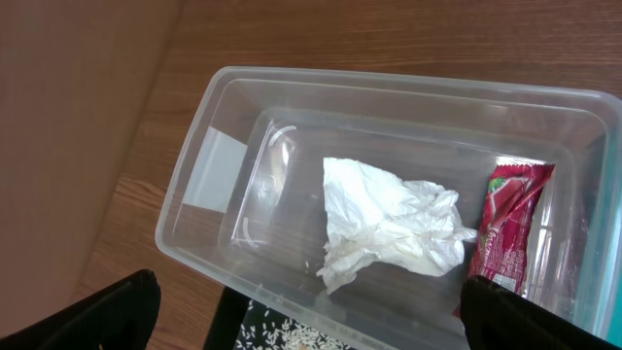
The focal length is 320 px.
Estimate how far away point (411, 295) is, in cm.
28.4
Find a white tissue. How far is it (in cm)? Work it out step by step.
Location: (394, 225)
Endpoints: (327, 225), (475, 234)
Apparent span = sqrt((475 - 327)^2 + (234 - 225)^2) = 148 px
Actual span ≈ 12.2 cm
Depth = focal length * actual span / apparent span = 320 * 12.2 / 148 = 26.4 cm
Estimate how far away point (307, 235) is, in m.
0.34
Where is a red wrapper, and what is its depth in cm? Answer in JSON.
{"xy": [517, 183], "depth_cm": 25.3}
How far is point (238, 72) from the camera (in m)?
0.30
